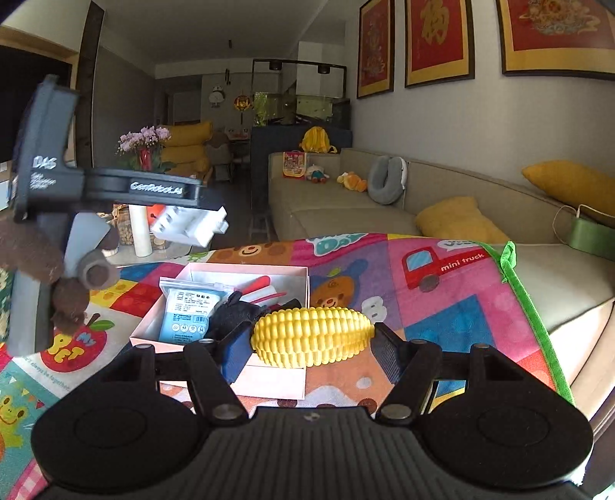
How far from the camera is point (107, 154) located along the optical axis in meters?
2.862

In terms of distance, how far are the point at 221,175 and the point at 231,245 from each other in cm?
249.6

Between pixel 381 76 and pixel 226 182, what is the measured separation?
2787 millimetres

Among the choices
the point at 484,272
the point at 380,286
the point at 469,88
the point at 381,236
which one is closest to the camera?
the point at 484,272

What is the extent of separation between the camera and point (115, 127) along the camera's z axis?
2979mm

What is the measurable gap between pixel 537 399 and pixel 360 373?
28.8cm

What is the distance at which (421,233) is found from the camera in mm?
1072

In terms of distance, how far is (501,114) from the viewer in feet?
3.247

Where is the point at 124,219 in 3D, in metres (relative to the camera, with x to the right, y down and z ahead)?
(-0.738, -0.157, 0.944)

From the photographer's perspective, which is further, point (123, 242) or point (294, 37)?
point (294, 37)

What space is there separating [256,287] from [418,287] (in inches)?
9.30

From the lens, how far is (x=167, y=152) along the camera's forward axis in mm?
2505

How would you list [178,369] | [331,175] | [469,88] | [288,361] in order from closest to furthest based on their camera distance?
1. [178,369]
2. [288,361]
3. [469,88]
4. [331,175]

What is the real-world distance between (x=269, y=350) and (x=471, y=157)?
1.499 m

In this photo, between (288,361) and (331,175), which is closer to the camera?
(288,361)

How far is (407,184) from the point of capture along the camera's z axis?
1469mm

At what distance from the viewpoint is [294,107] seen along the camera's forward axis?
106.45 inches

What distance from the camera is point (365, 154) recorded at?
1.977 meters

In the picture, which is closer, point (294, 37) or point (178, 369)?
point (178, 369)

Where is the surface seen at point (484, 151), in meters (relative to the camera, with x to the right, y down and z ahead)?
(0.834, -0.524, 1.138)

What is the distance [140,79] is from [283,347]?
5.454 m

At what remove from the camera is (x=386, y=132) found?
205.7 centimetres

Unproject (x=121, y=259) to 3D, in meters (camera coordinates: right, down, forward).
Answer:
(-0.681, -0.001, 0.861)
